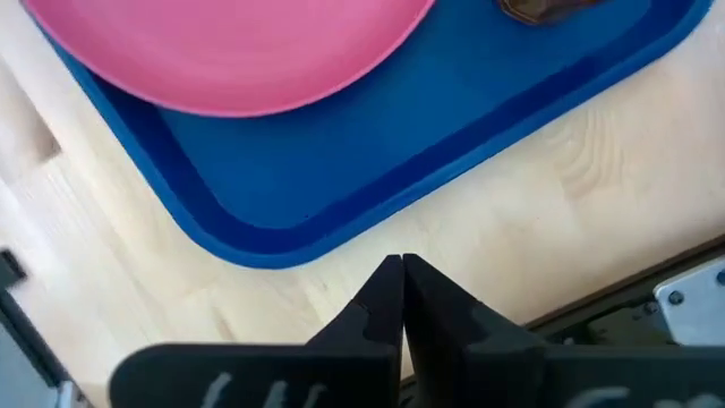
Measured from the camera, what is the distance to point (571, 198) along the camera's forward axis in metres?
0.231

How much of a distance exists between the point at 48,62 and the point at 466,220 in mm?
292

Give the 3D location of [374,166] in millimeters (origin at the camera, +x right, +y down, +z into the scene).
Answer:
(6, -25, 233)

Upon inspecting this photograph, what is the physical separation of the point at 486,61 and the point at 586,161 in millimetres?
89

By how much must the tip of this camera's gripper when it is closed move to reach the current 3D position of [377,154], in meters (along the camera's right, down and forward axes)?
(-0.002, -0.051, 0.122)

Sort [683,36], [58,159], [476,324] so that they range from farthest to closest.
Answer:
[58,159], [683,36], [476,324]

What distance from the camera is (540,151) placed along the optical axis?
0.749 ft

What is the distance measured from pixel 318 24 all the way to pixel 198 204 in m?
0.134

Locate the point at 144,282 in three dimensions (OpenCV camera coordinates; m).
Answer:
(-0.155, 0.054, 0.256)

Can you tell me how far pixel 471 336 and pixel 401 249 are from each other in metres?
0.181

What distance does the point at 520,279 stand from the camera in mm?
239

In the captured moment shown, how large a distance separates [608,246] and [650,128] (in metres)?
0.077

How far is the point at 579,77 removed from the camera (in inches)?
8.25

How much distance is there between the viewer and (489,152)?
0.717ft

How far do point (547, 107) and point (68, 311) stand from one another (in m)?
0.351

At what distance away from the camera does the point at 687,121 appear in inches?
8.70

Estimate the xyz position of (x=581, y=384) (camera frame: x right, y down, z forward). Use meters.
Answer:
(0.021, 0.017, 0.035)

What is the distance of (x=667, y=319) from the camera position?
217mm

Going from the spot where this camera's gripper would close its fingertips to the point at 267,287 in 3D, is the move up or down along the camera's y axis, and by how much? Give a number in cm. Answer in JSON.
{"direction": "down", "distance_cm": 3.7}

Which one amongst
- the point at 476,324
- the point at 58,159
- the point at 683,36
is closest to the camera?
the point at 476,324

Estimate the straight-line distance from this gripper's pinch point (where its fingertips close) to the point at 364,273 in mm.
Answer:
138

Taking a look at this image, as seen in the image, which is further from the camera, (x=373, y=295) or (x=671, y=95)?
(x=671, y=95)

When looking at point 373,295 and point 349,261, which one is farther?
point 349,261

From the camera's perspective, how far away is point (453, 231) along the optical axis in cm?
23.7

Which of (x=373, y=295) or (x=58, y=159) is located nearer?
(x=373, y=295)

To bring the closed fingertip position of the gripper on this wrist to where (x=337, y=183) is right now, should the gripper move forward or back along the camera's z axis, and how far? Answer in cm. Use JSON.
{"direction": "forward", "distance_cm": 12.7}

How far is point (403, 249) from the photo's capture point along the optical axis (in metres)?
0.240
